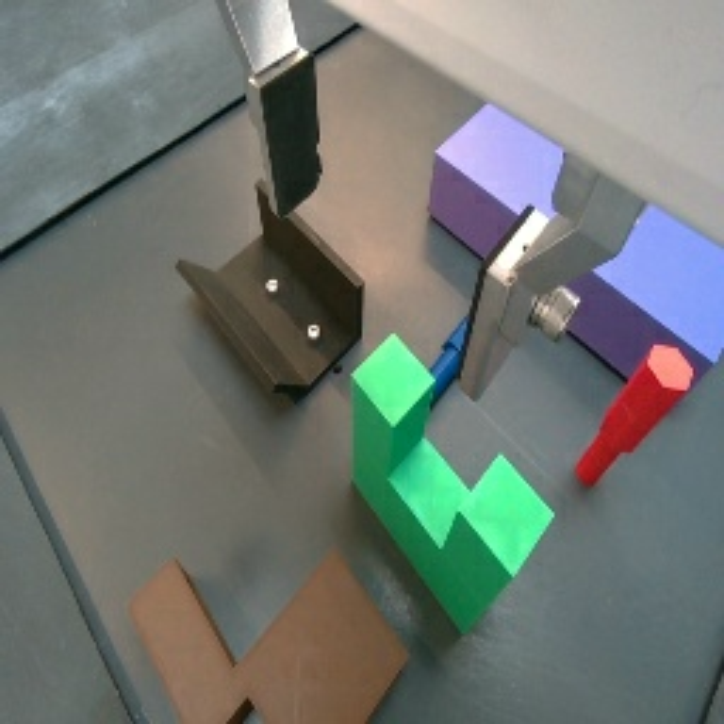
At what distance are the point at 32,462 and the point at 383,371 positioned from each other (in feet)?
0.857

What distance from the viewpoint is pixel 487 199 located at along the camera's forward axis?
353 millimetres

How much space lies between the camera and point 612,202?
82 mm

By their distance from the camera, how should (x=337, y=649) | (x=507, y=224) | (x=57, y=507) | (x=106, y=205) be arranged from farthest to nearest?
(x=106, y=205), (x=507, y=224), (x=57, y=507), (x=337, y=649)

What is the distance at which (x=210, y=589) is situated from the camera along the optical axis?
0.273m

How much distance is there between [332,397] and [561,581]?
0.583ft

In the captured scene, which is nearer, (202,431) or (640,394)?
(640,394)

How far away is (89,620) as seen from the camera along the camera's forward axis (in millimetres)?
265

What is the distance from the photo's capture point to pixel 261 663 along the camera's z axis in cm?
22.8

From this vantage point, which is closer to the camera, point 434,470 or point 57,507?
point 434,470

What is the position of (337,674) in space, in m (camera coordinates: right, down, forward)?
(-0.008, 0.121, 0.226)

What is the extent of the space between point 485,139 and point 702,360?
8.07 inches

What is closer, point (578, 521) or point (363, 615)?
point (363, 615)

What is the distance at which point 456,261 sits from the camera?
1.280 ft

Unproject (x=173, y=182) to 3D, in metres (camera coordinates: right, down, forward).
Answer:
(-0.179, -0.134, 0.436)

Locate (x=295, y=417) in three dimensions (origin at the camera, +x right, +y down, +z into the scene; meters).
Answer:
(-0.043, 0.030, 0.324)

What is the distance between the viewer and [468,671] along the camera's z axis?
25.4 centimetres

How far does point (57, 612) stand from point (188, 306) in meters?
0.187

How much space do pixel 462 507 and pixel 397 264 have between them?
0.225 metres

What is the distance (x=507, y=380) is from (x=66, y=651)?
31.3 centimetres

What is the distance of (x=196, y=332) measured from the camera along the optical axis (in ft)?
1.171

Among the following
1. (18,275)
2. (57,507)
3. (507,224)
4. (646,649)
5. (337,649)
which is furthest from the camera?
(18,275)

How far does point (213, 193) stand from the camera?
1.407 feet
